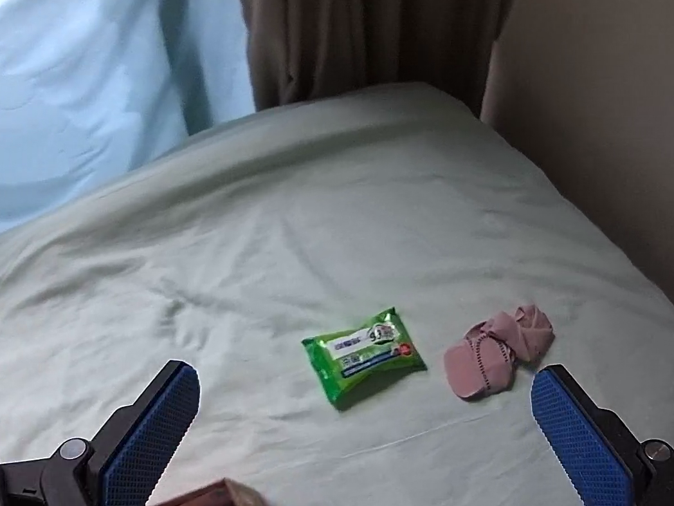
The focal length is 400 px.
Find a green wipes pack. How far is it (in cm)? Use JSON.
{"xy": [346, 357], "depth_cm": 40.1}
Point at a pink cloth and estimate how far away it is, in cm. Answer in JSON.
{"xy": [479, 363], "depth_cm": 41.0}
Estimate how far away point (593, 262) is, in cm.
50.8
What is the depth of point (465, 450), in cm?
36.6
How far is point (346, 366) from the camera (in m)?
0.396
